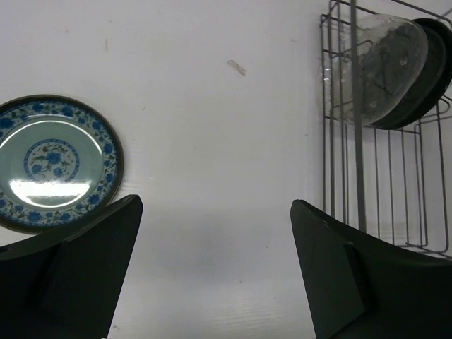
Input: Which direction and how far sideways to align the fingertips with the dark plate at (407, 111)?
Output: About 23.6 cm right.
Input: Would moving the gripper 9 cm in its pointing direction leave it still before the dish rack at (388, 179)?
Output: yes
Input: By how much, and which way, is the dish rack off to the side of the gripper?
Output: 28.0 cm right.
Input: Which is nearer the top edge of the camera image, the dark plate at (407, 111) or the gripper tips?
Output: The dark plate at (407, 111) is closer to the top edge than the gripper tips.
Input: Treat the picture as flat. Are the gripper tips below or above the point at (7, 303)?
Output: The gripper tips appear above the point at (7, 303) in the picture.
